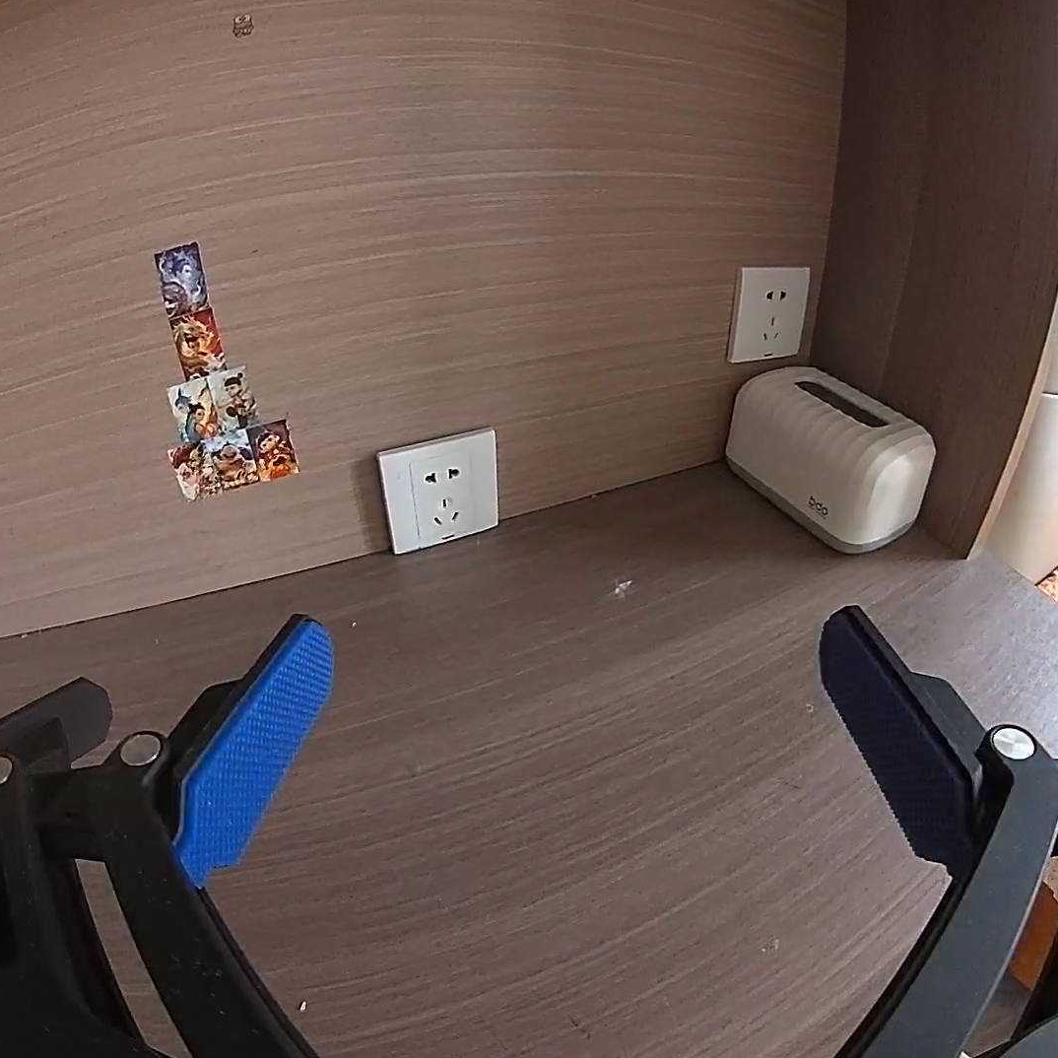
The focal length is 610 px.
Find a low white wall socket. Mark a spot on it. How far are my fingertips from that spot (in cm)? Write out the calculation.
Where the fingertips would meet: at (581, 622), depth ≈ 12.9 cm
Low white wall socket: at (440, 490), depth ≈ 42.3 cm
Forward = object depth − fingertip depth = 42.3 − 12.9 = 29.4 cm
Right of the fingertips ≈ -9.7 cm
Down from the fingertips ≈ -1.2 cm
Total distance = √(forward² + right² + down²) = √(29.4² + (-9.7)² + (-1.2)²) = 31.0 cm
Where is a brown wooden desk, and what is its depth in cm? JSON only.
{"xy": [578, 744], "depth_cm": 30.1}
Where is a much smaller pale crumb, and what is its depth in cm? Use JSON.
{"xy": [767, 946], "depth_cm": 19.6}
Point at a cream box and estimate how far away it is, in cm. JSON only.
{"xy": [829, 458], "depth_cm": 43.2}
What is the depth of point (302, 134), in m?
0.279
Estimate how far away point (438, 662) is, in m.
0.347
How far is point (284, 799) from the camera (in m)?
0.251
